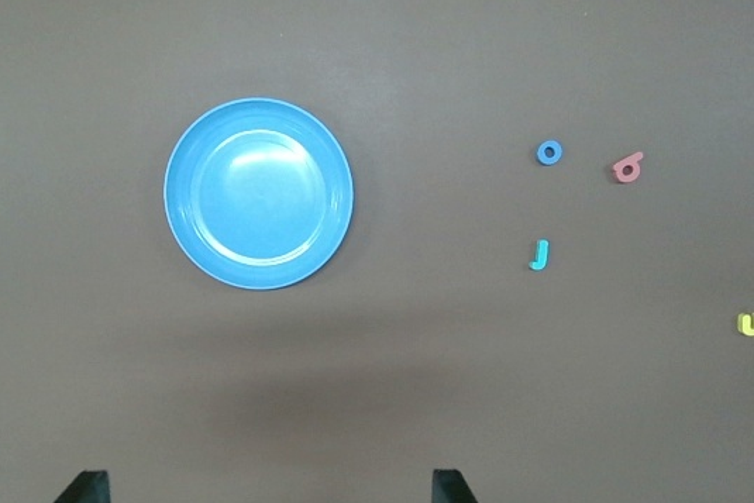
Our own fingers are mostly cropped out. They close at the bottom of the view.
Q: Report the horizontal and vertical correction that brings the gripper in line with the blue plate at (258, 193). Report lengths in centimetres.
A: 4 left / 11 up
